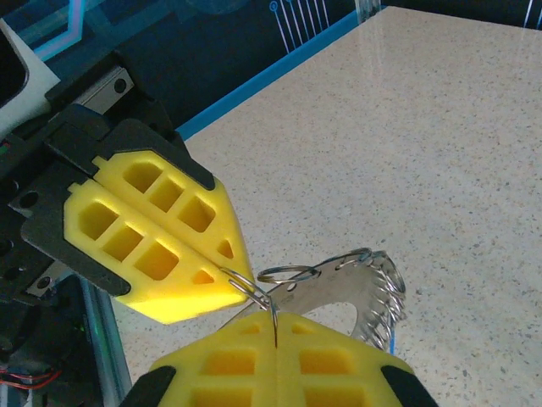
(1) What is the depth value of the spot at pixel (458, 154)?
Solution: 15.2in
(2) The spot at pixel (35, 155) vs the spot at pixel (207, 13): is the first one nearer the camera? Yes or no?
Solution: yes
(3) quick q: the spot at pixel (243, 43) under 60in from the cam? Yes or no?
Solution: yes
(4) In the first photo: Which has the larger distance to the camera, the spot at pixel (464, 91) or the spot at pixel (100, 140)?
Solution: the spot at pixel (464, 91)
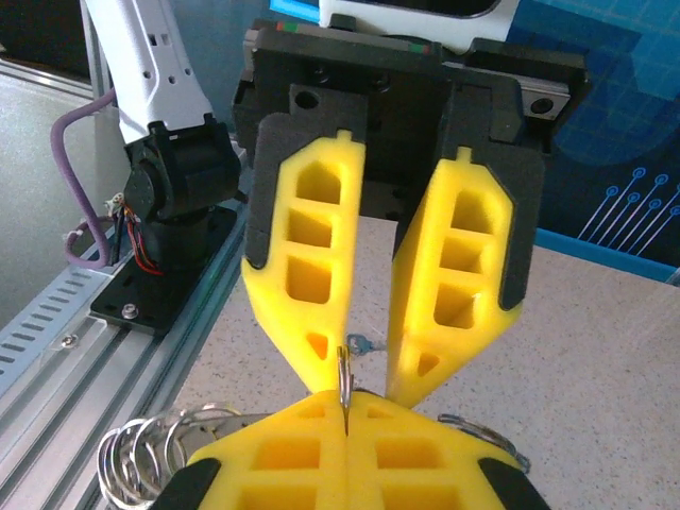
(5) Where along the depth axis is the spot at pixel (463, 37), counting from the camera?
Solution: 5.0in
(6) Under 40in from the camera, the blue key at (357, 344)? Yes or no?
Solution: yes
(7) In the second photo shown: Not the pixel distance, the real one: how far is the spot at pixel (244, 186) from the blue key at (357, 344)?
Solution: 8.3in
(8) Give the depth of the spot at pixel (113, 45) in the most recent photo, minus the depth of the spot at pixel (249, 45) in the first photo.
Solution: -13.5in
